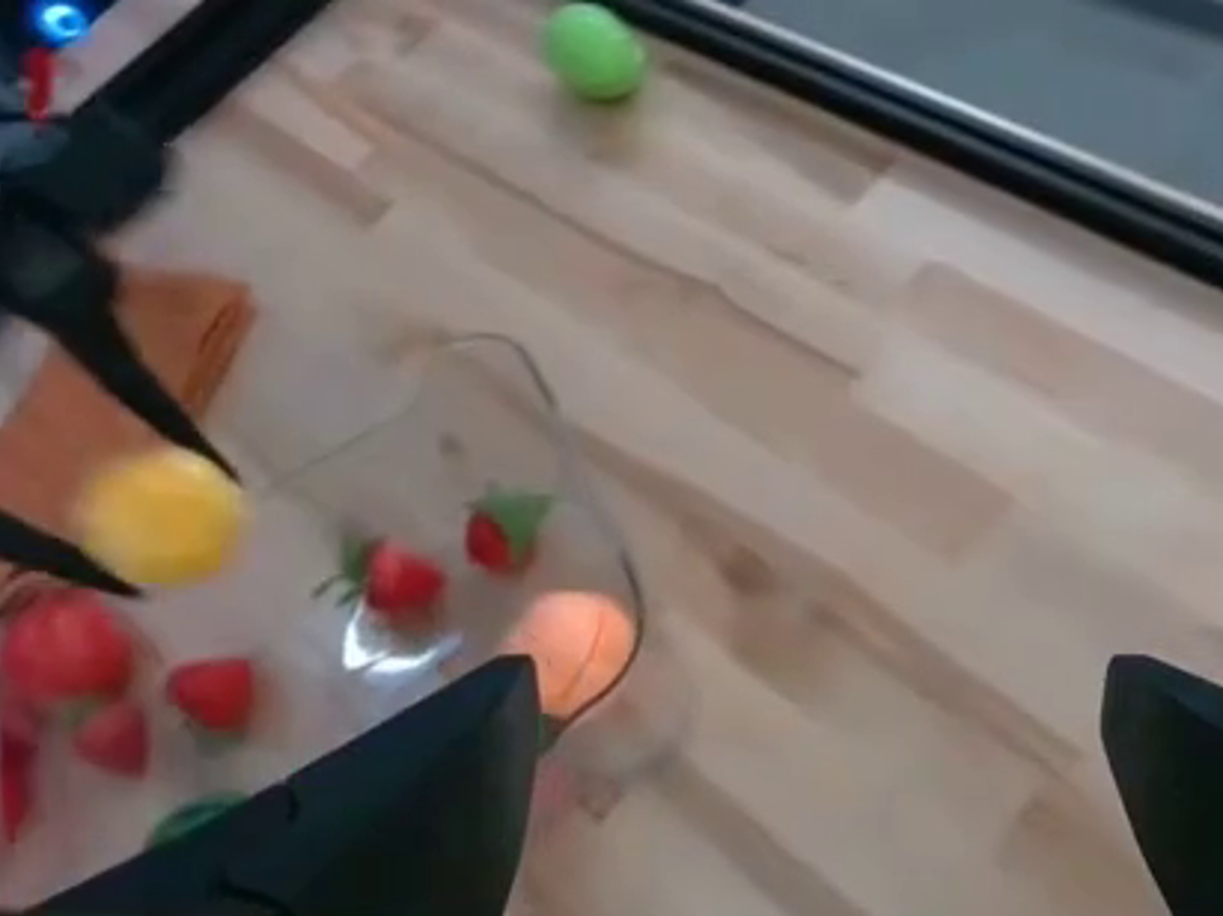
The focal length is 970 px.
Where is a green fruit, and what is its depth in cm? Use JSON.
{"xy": [593, 49], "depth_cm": 54.4}
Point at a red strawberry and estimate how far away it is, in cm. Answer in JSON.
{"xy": [209, 685], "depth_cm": 43.4}
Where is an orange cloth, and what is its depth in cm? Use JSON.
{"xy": [69, 429], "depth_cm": 54.8}
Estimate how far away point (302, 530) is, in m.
0.495
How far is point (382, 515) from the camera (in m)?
0.489
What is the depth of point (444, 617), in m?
0.456
